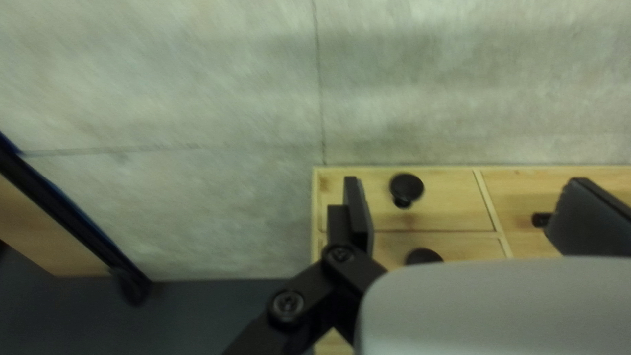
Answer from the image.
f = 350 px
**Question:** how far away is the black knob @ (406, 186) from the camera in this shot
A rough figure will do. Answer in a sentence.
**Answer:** Looking through the camera, the black knob @ (406, 186) is about 12 inches away.

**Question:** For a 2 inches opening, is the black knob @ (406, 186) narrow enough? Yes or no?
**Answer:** Yes.

